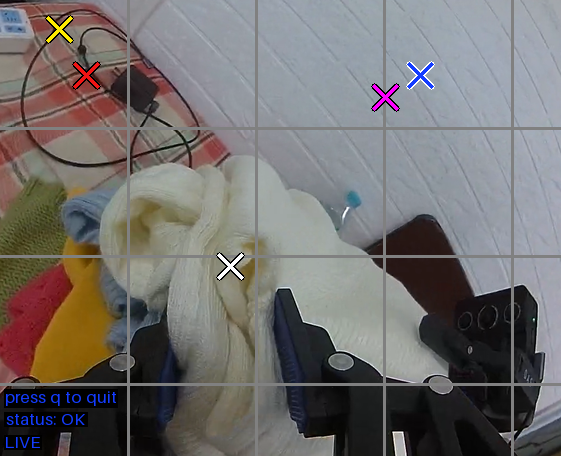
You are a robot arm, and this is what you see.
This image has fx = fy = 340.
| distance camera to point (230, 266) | 11.4 centimeters |
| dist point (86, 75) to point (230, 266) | 48.9 centimeters |
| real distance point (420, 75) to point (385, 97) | 9.1 centimeters |
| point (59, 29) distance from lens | 41.2 centimeters |
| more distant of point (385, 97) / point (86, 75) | point (385, 97) |
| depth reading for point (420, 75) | 58.9 centimeters |
